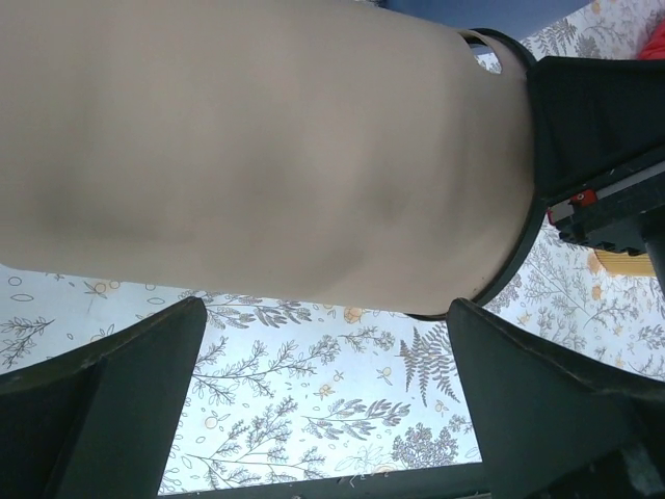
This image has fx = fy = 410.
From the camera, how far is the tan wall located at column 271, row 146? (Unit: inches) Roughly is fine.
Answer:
Approx. 6 in
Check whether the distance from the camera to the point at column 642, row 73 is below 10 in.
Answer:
Yes
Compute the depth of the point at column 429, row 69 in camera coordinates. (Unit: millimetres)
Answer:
Approx. 170 mm
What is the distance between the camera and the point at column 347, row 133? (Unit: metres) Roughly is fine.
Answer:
Approx. 0.16 m
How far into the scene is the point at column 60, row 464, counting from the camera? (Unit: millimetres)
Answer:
Approx. 71 mm
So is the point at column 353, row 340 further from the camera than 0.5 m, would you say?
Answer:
No
